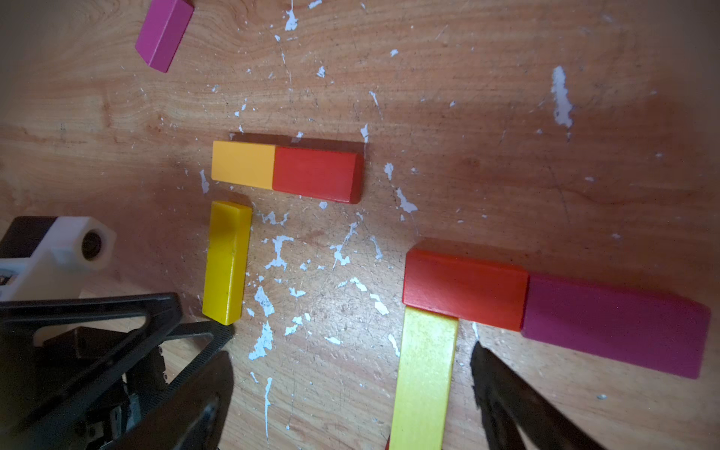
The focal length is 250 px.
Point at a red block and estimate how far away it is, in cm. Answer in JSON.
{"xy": [318, 174], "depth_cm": 16.1}
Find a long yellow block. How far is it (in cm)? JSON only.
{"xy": [243, 163], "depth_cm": 18.6}
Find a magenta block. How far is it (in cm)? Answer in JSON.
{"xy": [643, 329], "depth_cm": 10.5}
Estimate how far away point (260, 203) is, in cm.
20.2
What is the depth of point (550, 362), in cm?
13.1
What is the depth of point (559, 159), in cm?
12.5
